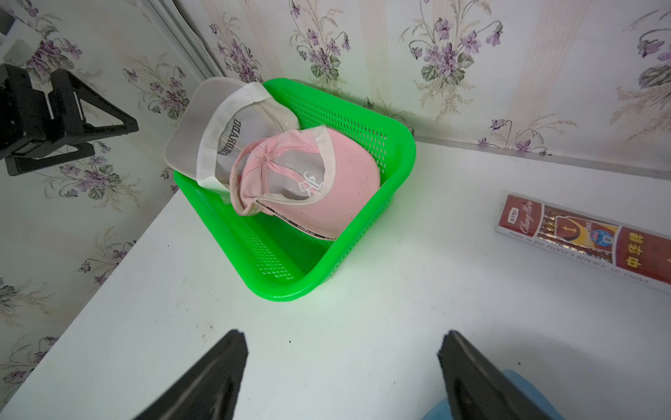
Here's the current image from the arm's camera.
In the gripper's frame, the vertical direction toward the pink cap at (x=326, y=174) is down.
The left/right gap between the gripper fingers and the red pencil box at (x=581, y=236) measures 274 millimeters to the right.
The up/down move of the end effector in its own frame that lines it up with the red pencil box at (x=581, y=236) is 57 millimeters down.
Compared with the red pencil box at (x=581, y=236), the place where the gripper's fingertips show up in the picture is lower.
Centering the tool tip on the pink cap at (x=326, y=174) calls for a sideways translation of 22 millimeters to the left.
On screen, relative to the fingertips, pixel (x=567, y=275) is higher.
